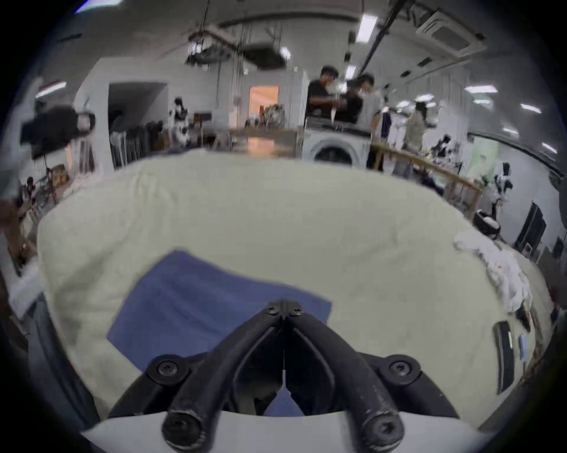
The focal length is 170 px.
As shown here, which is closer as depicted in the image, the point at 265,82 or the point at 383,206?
the point at 383,206

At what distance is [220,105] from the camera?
472.4 cm

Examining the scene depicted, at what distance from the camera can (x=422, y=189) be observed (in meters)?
0.764

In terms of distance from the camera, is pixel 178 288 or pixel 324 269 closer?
pixel 178 288

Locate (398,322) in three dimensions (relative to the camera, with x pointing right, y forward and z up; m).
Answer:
(0.154, 0.166, -0.128)

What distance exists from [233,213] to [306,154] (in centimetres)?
125.1

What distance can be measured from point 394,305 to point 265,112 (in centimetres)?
186.3

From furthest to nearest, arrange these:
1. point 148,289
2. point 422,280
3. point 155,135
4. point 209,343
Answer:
1. point 155,135
2. point 422,280
3. point 148,289
4. point 209,343

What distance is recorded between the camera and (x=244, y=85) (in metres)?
4.808

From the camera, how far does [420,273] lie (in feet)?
0.773

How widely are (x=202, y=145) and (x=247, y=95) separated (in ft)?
8.941

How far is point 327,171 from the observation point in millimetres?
731

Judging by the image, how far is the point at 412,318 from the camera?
0.547ft

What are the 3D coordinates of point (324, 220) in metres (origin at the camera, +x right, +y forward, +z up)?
(0.090, 0.363, 0.014)

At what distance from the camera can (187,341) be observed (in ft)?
0.448

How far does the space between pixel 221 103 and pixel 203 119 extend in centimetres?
104.5

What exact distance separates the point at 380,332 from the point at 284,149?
1990mm

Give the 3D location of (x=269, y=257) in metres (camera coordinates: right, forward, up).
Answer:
(-0.022, 0.262, -0.049)

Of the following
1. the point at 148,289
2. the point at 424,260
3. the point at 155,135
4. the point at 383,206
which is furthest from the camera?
the point at 155,135

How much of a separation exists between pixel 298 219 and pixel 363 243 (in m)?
0.144

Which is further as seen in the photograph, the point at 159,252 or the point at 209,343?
the point at 159,252

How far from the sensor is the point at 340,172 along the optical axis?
0.739 metres

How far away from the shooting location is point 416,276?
231 mm
